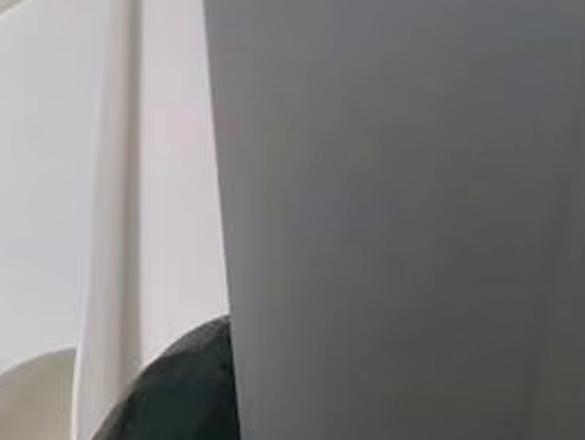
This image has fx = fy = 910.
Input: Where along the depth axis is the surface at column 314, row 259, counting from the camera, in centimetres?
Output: Approx. 5.4 cm.
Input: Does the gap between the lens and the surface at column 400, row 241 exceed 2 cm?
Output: Yes.
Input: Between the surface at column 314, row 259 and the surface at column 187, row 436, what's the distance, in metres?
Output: Approx. 0.018 m.
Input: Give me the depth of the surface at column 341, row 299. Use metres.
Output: Approx. 0.053 m.
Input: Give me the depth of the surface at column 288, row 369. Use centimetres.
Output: Approx. 5.8 cm.
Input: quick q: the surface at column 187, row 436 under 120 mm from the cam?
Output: Yes.
